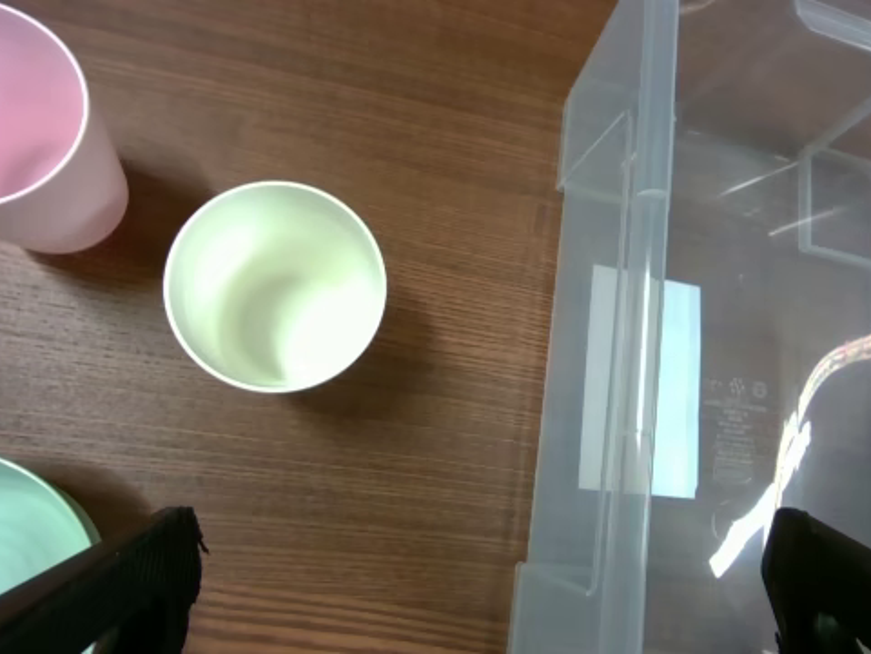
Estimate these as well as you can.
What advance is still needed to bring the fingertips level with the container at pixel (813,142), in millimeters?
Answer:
315 millimeters
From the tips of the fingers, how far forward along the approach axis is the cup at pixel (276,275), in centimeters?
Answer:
19.8 centimeters
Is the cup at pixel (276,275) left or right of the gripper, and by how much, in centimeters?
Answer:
Left 10.1 centimeters
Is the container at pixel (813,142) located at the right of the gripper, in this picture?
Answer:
Yes
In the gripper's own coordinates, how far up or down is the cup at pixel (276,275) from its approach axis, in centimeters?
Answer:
Down 3.1 centimeters
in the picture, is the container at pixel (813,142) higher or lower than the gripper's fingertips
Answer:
Higher
